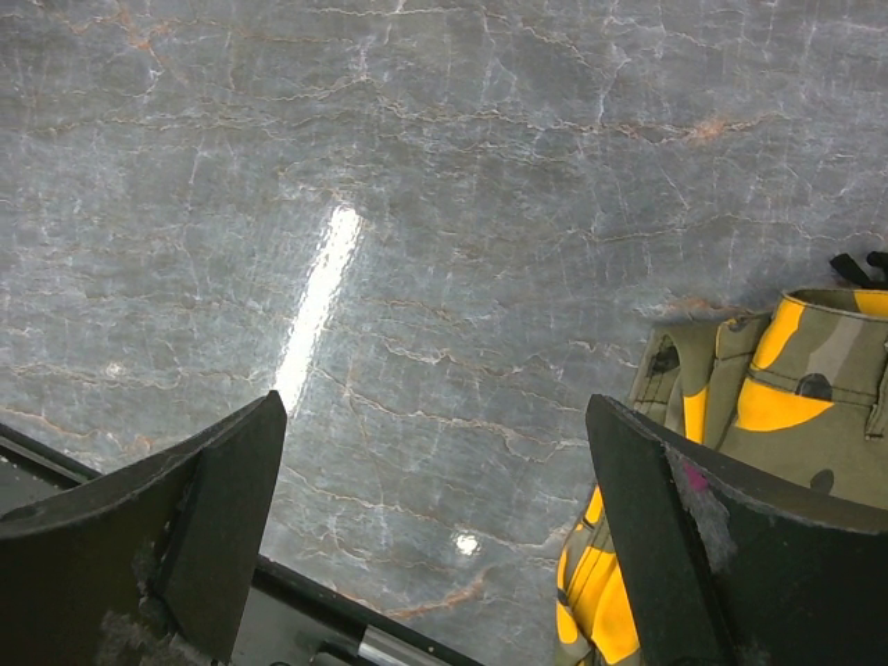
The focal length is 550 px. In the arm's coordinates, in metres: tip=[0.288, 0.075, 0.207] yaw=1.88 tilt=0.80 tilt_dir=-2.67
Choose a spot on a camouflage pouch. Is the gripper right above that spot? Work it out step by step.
Camouflage pouch: pixel (779, 416)
Going straight down, the gripper lands at: (486, 344)
Gap right in the picture ≈ 0.152 m
Gap up in the picture ≈ -0.031 m
Picture right, in the arm's axes = (cos(yaw), sin(yaw)) = (cos(1.88), sin(1.88)) = (-0.304, 0.953)
Picture up, in the arm's axes = (-sin(yaw), cos(yaw)) = (-0.953, -0.304)
Move = gap right × picture right + gap up × picture up = 0.152 × (-0.304, 0.953) + (-0.031) × (-0.953, -0.304) = (-0.017, 0.154) m
Goal = tip + move = (0.288, 0.075) + (-0.017, 0.154) = (0.271, 0.229) m
Length of the move = √((-0.017)² + 0.154²) = 0.155 m
Lined up (within 0.02 m)? 0.155 ≥ 0.02, so no
